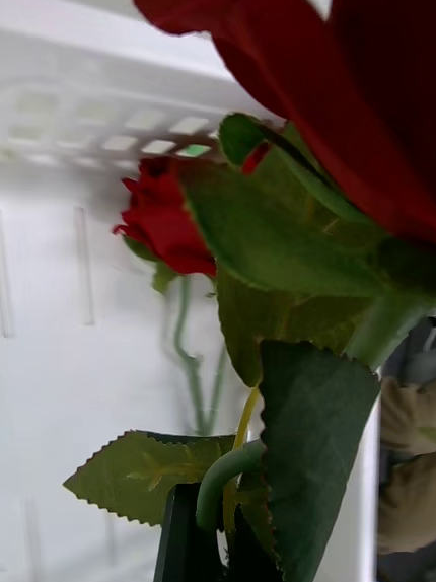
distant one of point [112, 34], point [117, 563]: point [117, 563]
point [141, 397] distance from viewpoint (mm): 278
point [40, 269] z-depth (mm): 235
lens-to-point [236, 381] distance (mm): 320
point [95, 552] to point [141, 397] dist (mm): 110
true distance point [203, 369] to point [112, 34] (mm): 223
